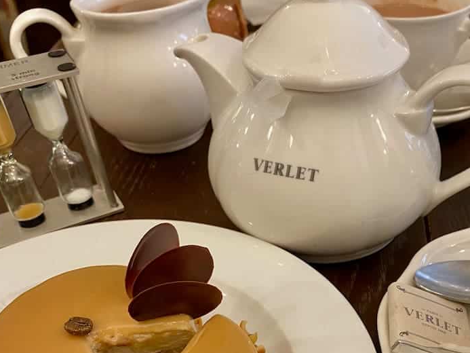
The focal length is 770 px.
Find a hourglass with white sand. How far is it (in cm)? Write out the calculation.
Pixel: (60, 153)
Edge pixels: (36, 85), (83, 208)
Span in pixels = sqrt((83 - 36)^2 + (208 - 85)^2) = 132 px
Physical span: about 5.5 cm
Distance = focal length * physical span / span in pixels = 770 * 5.5 / 132 = 32.1 cm
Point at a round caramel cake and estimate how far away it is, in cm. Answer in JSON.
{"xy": [114, 352], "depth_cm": 26.3}
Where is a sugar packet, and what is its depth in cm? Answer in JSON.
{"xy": [430, 330], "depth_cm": 23.6}
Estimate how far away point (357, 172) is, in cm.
25.9
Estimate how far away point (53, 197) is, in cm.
34.6
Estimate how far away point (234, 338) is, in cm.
24.7
